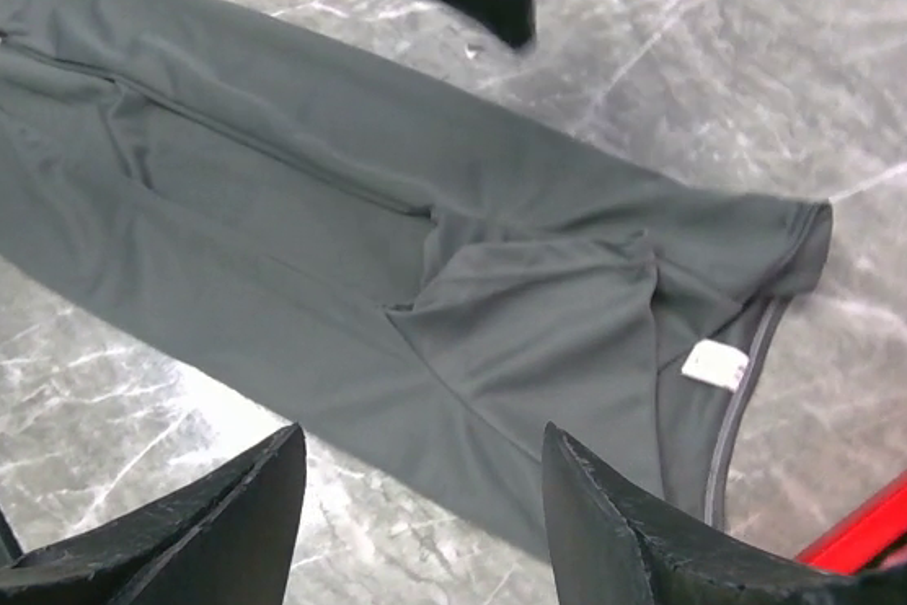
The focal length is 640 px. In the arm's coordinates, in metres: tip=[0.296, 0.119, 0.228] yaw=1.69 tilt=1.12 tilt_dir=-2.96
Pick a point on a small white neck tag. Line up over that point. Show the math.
Small white neck tag: pixel (718, 366)
Going straight down, the gripper lands at: (484, 490)
Gap right in the image ≈ 0.130 m
Gap up in the image ≈ 0.067 m
Image right, in the arm's axes = (cos(yaw), sin(yaw)) = (cos(1.69), sin(1.69)) = (-0.119, 0.993)
Image up, in the arm's axes = (-sin(yaw), cos(yaw)) = (-0.993, -0.119)
Move = gap right × image right + gap up × image up = 0.130 × (-0.119, 0.993) + 0.067 × (-0.993, -0.119) = (-0.082, 0.121) m
Target = tip + move = (0.296, 0.119) + (-0.082, 0.121) = (0.214, 0.240) m
Length of the move = √((-0.082)² + 0.121²) = 0.146 m
Lined up to begin with (within 0.02 m)? 0.146 ≥ 0.02, so no
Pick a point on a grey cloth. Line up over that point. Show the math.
Grey cloth: pixel (421, 273)
Going straight down, the gripper lands at: (484, 490)
Gap right in the image ≈ -0.037 m
Gap up in the image ≈ 0.129 m
Image right, in the arm's axes = (cos(yaw), sin(yaw)) = (cos(1.69), sin(1.69)) = (-0.119, 0.993)
Image up, in the arm's axes = (-sin(yaw), cos(yaw)) = (-0.993, -0.119)
Move = gap right × image right + gap up × image up = -0.037 × (-0.119, 0.993) + 0.129 × (-0.993, -0.119) = (-0.124, -0.052) m
Target = tip + move = (0.296, 0.119) + (-0.124, -0.052) = (0.172, 0.067) m
Length of the move = √((-0.124)² + (-0.052)²) = 0.134 m
Lined up to begin with (within 0.02 m)? 0.134 ≥ 0.02, so no
